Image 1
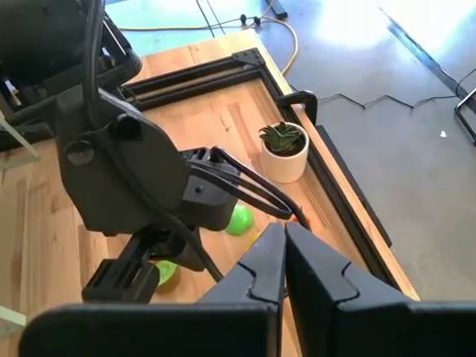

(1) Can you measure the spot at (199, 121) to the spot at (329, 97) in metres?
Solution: 1.39 m
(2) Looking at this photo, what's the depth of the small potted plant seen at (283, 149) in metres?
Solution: 0.51 m
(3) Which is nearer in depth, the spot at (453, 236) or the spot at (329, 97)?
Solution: the spot at (453, 236)
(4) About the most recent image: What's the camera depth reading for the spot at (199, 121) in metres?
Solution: 0.65 m
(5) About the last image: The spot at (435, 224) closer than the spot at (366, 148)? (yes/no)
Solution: yes
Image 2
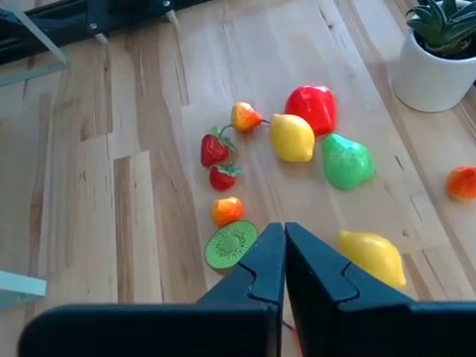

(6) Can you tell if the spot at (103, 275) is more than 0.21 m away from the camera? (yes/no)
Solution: yes
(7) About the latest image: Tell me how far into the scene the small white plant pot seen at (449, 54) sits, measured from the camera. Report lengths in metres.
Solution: 0.27 m
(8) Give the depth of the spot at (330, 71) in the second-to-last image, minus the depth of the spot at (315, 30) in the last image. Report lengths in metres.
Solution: 1.56 m
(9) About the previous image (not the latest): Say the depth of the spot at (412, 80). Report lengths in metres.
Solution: 1.86 m
